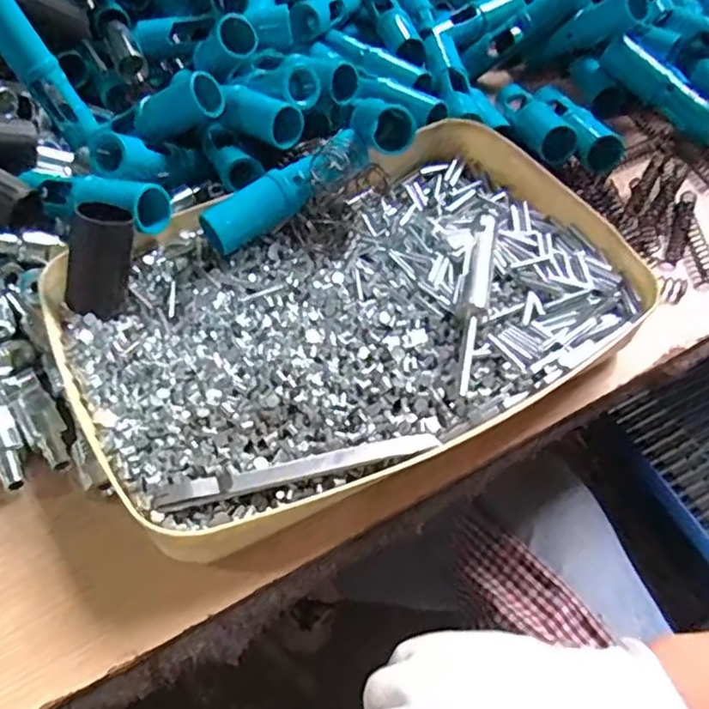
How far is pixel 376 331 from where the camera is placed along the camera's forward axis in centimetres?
37.3

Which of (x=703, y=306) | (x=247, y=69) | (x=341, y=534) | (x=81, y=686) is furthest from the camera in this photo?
(x=247, y=69)

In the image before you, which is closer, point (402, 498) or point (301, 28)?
point (402, 498)

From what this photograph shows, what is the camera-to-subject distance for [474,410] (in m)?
0.340

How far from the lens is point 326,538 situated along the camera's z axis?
0.346 m

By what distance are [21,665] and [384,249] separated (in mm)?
307

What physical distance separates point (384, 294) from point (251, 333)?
0.086 meters

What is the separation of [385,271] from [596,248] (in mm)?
137

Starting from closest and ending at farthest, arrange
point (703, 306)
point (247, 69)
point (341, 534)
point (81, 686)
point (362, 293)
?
1. point (81, 686)
2. point (341, 534)
3. point (362, 293)
4. point (703, 306)
5. point (247, 69)

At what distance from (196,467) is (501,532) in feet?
0.917

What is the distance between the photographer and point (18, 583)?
0.321 meters

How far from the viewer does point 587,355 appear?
361 mm

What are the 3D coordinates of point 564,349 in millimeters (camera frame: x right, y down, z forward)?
(119, -3, 364)

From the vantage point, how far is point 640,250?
0.475 meters

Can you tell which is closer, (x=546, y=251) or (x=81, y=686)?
(x=81, y=686)

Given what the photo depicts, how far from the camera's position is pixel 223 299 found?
0.392 meters

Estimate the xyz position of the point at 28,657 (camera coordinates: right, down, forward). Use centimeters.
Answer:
(-15.3, 14.2, 30.0)

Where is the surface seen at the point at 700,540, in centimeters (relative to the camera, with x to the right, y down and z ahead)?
(29.3, 15.7, 54.2)

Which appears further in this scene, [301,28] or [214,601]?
[301,28]

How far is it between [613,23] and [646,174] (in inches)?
5.48

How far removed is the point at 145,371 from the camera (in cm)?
35.2

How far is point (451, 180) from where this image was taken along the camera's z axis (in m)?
0.487

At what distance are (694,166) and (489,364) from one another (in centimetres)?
32.2
